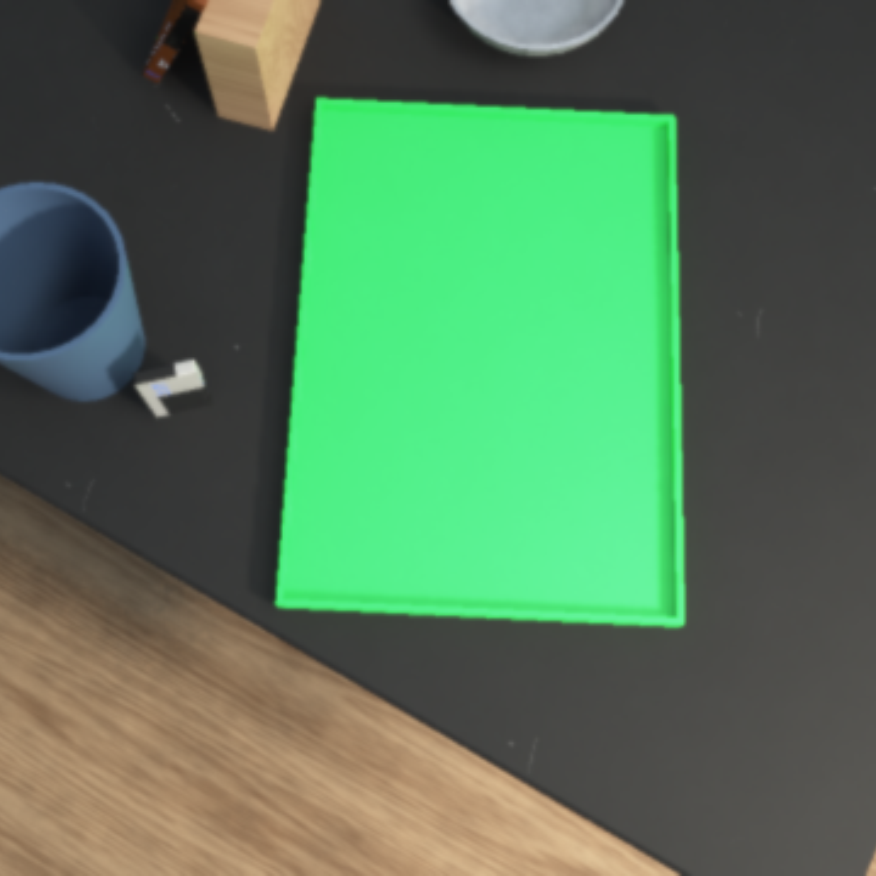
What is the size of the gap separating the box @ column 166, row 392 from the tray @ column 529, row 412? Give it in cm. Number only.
4.3
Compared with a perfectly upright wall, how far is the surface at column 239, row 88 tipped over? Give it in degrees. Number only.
0
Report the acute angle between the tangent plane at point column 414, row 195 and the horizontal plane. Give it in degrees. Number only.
0
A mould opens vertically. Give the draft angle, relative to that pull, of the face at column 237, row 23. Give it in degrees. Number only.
90
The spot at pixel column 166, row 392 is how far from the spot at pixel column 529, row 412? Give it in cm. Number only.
19.0
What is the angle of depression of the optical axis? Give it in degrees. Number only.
74
